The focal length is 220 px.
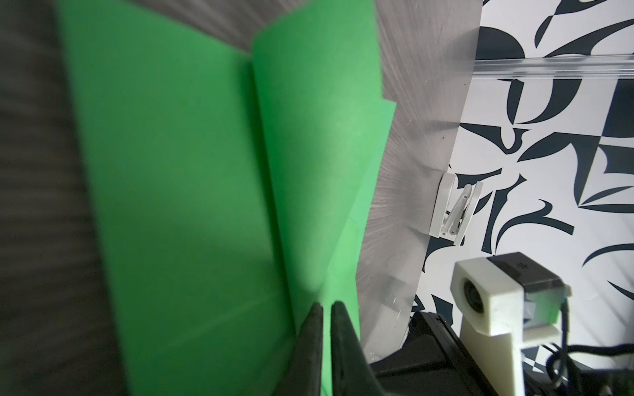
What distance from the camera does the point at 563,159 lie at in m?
0.548

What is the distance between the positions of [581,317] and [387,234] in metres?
0.683

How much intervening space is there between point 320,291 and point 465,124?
74.2 cm

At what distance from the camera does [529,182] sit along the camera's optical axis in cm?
57.7

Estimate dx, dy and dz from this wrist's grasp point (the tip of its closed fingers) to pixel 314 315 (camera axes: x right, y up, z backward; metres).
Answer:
(-0.003, 0.007, 0.012)

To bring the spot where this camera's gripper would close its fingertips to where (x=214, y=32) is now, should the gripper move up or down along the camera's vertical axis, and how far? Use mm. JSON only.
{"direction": "up", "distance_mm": 77}

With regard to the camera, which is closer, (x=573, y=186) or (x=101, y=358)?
(x=101, y=358)

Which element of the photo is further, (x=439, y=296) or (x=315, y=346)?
(x=439, y=296)

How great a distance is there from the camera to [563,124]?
55.2 centimetres

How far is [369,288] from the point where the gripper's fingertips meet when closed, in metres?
0.091

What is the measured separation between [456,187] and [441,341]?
609 mm

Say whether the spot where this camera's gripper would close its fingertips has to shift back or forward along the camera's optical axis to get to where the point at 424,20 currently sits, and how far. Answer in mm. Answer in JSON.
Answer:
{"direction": "forward", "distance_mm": 42}

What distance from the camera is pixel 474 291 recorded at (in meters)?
0.128

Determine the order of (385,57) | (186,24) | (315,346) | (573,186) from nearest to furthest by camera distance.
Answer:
1. (186,24)
2. (315,346)
3. (385,57)
4. (573,186)

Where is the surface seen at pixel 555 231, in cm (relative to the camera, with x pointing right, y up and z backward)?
(57.1, -9.7, -54.5)

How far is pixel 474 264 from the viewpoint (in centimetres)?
13.5

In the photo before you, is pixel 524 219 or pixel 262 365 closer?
pixel 262 365

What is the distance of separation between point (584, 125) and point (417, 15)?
2.336 ft

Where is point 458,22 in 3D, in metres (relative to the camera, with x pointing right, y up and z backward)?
(0.146, 0.171, -0.241)

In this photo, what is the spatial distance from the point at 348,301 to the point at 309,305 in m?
0.049

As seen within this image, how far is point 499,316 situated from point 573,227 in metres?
0.654

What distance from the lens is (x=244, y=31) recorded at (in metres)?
0.043

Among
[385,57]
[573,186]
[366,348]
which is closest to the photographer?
[385,57]

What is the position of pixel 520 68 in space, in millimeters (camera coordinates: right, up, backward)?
(522, 301, -585)

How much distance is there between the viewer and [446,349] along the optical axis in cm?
14.2

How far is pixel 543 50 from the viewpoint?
1.771 feet

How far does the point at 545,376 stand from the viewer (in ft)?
0.538
